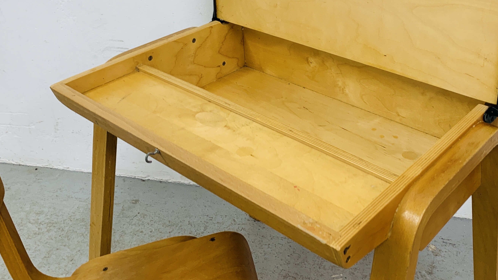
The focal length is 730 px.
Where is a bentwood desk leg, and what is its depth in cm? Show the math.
Position in the image: (101, 192)
Edges: (97, 257), (104, 129)
Size in pixels = sqrt((104 - 97)^2 + (257 - 129)^2) = 128 px
Actual size: about 29.4 cm
Distance from the camera = focal length * actual size / size in pixels = 730 * 29.4 / 128 = 167.7 cm
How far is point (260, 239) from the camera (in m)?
2.087
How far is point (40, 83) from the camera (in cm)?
233.0
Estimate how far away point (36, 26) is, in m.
2.229
